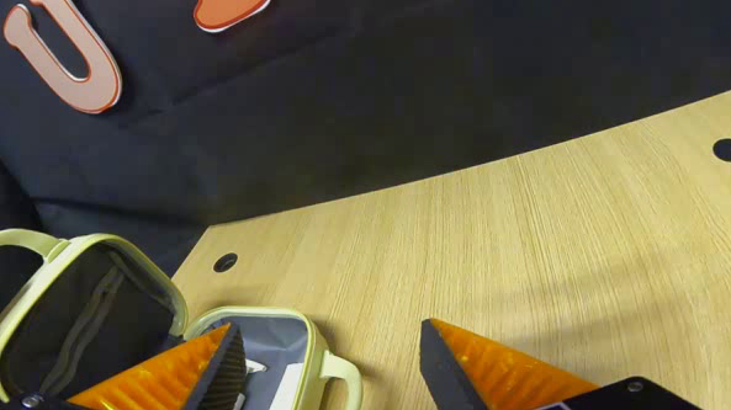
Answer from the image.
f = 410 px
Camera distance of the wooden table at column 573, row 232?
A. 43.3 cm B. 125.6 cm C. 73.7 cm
A
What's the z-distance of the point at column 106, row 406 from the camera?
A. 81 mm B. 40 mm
A
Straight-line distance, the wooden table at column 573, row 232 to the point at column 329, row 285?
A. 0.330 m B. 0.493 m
A
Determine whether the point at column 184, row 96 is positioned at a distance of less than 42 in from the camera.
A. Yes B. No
A
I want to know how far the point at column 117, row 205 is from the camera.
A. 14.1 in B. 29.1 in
B
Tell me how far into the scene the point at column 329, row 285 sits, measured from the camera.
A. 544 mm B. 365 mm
A
